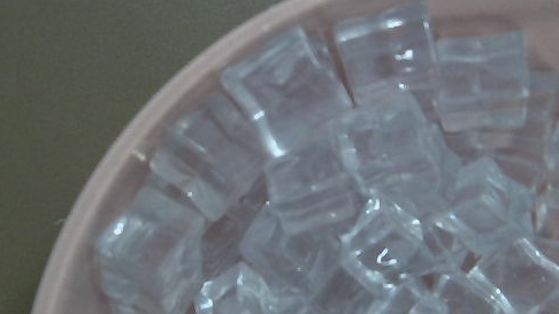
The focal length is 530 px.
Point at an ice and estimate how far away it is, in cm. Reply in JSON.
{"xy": [286, 87], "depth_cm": 17.5}
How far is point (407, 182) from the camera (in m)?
0.173
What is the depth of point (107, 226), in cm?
17.0
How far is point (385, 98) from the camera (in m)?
0.175
